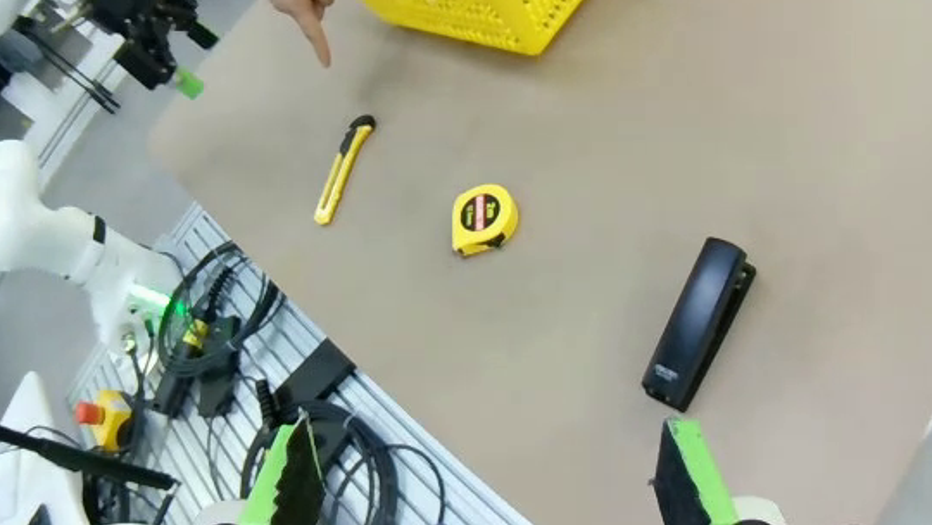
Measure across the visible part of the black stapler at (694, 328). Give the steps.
Physical size ≈ 11.4 cm
Edges: (659, 400), (736, 247)
Size in the image = √((736 - 659)² + (400 - 247)²) = 171 px
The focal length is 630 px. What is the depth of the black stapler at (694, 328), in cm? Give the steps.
Distance = focal length × physical size / size in the image = 630 × 11.4 / 171 = 42.0 cm
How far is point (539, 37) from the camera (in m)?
0.60
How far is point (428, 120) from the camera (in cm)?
67.2
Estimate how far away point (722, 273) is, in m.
0.39
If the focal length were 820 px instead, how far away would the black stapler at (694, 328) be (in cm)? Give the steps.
Distance = focal length × physical size / size in the image = 820 × 11.4 / 171 = 54.7 cm
